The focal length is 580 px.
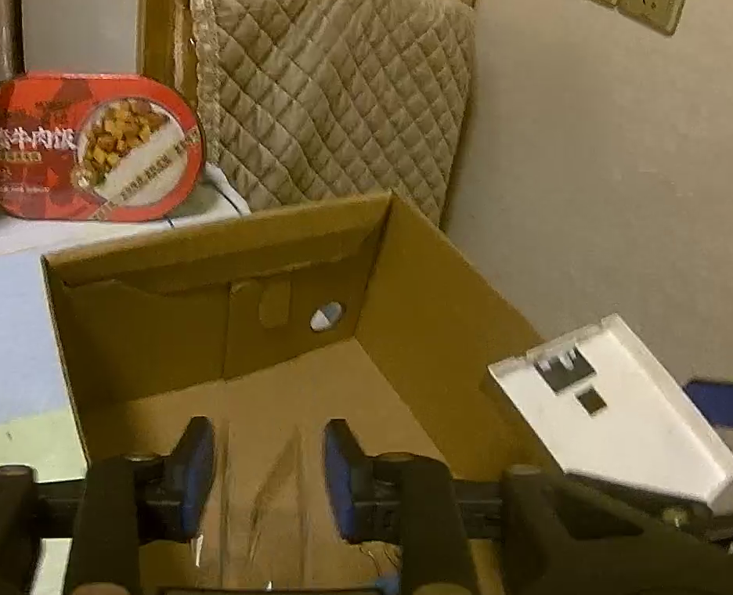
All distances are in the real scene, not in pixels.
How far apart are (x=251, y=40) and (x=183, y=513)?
54.0 centimetres

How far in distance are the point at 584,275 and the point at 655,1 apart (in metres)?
0.389

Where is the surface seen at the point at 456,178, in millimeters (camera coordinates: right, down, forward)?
(148, -191, 932)

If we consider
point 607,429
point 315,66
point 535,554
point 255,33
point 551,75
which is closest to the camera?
point 535,554

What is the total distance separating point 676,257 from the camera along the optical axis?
2.230ft

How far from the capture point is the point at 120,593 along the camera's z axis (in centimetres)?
5.9

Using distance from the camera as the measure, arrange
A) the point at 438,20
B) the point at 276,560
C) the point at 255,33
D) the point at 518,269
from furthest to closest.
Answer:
the point at 518,269 → the point at 438,20 → the point at 255,33 → the point at 276,560

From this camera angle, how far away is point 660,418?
0.696 ft

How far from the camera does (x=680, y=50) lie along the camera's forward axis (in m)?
0.587

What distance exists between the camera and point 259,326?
1.189 ft

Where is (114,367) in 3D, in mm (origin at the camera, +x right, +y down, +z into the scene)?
(-146, 42, 320)

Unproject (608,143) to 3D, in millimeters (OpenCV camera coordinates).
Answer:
(325, -197, 710)

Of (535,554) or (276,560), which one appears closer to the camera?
(535,554)

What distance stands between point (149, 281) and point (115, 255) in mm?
28

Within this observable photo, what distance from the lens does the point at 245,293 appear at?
0.335 m

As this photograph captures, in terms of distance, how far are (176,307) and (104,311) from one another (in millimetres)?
42

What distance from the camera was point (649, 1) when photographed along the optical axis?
591mm

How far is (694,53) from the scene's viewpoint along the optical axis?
0.574m

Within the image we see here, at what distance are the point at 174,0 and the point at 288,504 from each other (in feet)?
1.568

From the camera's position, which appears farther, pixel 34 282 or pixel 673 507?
pixel 34 282

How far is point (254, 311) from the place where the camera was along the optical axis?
35.1 centimetres

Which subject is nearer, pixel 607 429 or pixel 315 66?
pixel 607 429

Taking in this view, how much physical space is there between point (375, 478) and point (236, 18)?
519 mm
